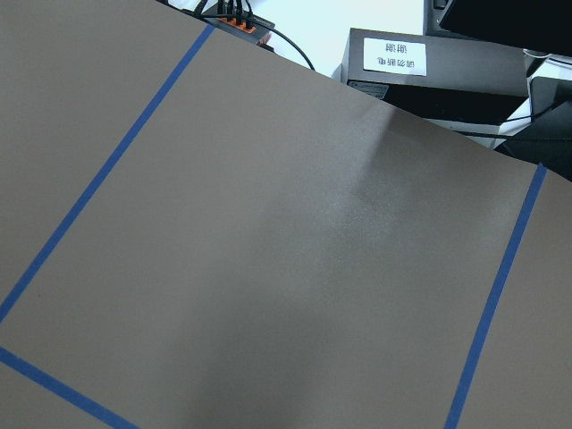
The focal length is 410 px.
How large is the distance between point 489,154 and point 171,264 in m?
0.351

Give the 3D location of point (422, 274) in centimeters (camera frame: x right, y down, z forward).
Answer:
(13.2, 6.0, 39.9)

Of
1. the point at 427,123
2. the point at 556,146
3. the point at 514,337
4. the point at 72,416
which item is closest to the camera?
the point at 72,416

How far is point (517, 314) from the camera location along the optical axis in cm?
39.0

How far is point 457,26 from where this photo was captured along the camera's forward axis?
0.449 meters

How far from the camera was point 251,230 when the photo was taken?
0.407 meters

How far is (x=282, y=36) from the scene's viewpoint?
1.878 ft

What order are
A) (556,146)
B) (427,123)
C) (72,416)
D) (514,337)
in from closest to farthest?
(72,416) → (514,337) → (427,123) → (556,146)

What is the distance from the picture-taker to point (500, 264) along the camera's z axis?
405mm

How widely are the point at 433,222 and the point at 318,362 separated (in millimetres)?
179

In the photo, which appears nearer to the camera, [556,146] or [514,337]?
[514,337]

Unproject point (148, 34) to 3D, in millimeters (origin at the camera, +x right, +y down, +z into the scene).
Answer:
(-159, -207, 476)

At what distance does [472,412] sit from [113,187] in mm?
398

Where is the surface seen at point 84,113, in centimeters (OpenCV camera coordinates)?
(-21.6, -10.7, 44.1)

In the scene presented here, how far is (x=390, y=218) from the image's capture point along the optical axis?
1.366ft

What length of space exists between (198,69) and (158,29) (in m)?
0.073

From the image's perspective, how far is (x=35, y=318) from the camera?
0.373 meters

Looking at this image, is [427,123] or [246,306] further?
[427,123]

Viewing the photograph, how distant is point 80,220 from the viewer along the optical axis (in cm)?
40.3

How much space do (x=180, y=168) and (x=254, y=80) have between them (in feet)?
0.428

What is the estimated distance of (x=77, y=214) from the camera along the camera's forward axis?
40.5 cm

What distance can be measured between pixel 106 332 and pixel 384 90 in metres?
0.416

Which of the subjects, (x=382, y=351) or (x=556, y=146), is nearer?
(x=382, y=351)
